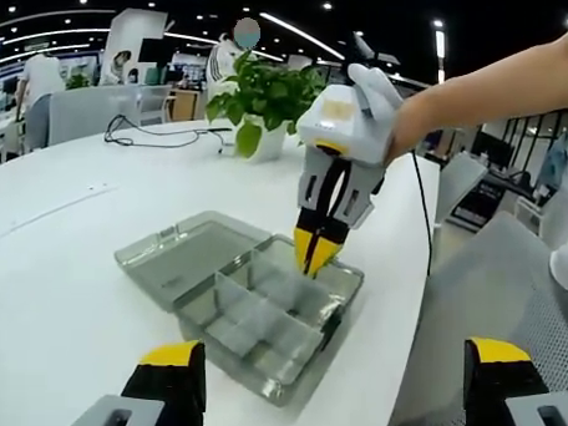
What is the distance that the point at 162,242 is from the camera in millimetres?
299

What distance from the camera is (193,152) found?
0.736 m

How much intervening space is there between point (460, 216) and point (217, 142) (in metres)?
2.861

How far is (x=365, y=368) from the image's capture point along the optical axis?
20.7 centimetres

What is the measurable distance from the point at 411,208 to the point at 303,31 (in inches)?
208.09

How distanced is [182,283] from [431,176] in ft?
3.974

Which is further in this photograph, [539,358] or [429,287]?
[429,287]

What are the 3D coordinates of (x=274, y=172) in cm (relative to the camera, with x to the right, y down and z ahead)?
(-2.6, -10.5, 68.0)

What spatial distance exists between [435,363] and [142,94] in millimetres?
3239

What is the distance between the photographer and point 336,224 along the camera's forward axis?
249 millimetres

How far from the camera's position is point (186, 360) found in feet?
0.262

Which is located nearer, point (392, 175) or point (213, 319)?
point (213, 319)

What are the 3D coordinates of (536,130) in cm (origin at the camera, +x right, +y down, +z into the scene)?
(434.5, -163.6, 287.0)

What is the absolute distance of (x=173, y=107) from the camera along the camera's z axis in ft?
13.707

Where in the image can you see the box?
[264, 318]

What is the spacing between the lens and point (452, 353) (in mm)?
201

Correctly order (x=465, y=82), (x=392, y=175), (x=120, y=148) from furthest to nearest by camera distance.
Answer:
(x=392, y=175), (x=120, y=148), (x=465, y=82)

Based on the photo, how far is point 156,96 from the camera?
2617 mm
